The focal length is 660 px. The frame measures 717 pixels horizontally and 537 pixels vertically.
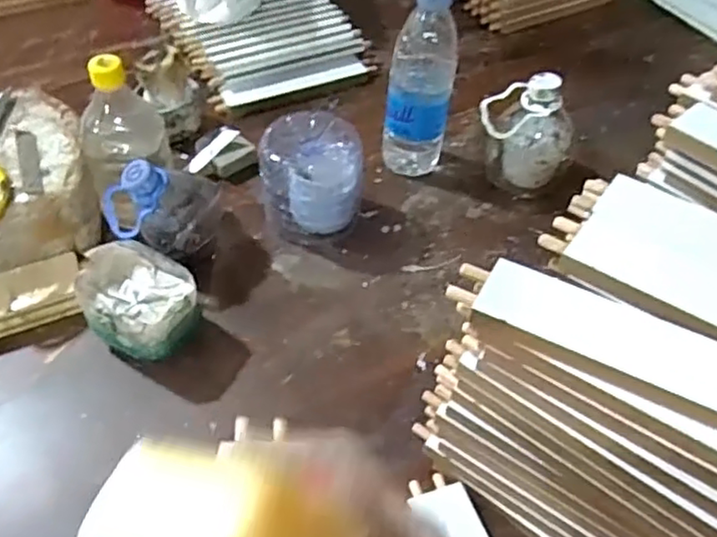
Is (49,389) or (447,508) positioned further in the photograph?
(49,389)

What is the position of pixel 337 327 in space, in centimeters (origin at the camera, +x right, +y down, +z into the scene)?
(-2.0, 5.6, 62.4)

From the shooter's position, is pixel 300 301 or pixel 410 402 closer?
pixel 410 402

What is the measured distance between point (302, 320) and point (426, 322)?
11.7cm

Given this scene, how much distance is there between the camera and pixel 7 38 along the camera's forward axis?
3.164 ft

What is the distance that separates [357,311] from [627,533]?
296mm

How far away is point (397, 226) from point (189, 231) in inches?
8.69

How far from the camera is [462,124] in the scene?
0.822 meters

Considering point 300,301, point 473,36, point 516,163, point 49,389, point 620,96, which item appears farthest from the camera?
point 473,36

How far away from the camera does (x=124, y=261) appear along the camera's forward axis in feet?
1.964

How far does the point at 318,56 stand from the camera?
874 millimetres

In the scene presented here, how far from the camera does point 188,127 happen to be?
30.88 inches

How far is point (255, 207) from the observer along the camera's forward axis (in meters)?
0.727

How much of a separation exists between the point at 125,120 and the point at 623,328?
0.484 metres

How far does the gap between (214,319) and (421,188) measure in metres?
0.283

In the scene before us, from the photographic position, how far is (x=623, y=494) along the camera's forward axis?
41.3cm

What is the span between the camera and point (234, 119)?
0.832 metres

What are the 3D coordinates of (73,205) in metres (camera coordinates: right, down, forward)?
(-0.270, -0.060, 0.609)

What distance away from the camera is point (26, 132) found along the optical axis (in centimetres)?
64.7

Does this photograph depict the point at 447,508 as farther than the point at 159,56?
No

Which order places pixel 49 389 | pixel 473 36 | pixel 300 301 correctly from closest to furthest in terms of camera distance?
pixel 49 389
pixel 300 301
pixel 473 36

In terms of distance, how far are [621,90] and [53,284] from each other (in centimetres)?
72.5

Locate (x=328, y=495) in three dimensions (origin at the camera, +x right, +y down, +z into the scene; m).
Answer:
(-0.010, 0.073, 0.209)
